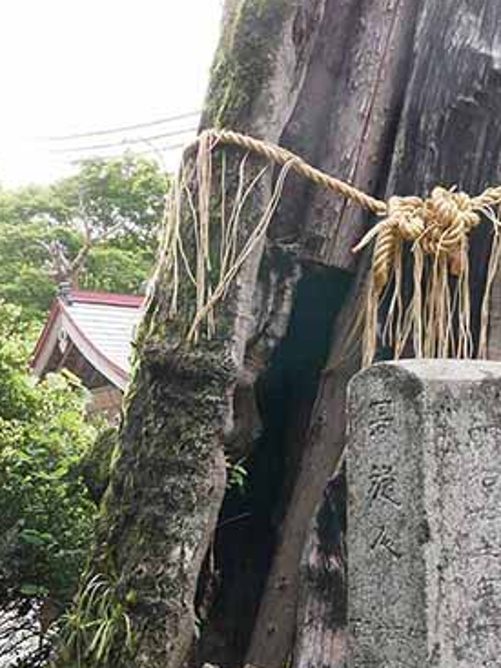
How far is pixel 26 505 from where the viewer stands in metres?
4.03

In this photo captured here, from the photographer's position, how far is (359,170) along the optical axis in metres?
3.82

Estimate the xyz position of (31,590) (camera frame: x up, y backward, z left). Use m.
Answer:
(-0.85, -4.05, 0.72)

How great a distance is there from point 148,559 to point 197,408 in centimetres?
45

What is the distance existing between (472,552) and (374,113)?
64.1 inches

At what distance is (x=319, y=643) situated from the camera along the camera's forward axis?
353 centimetres

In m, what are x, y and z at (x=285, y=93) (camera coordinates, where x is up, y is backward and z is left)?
(0.72, -3.64, -0.10)

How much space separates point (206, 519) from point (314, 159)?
1.21m

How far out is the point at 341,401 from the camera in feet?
12.6

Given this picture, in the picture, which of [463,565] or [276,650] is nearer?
[463,565]

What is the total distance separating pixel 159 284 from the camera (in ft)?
12.1

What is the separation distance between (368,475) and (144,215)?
89.7 feet

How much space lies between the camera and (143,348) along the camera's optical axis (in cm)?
370

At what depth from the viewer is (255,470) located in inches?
158

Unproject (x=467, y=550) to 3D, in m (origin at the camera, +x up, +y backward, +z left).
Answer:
(-0.49, -2.73, -0.49)

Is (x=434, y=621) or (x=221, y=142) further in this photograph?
(x=221, y=142)

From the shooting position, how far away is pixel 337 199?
3.82 metres

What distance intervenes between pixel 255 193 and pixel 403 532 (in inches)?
48.7

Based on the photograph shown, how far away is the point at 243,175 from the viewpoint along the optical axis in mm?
3558

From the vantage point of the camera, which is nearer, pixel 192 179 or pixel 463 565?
pixel 463 565

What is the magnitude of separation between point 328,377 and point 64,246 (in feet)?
84.1
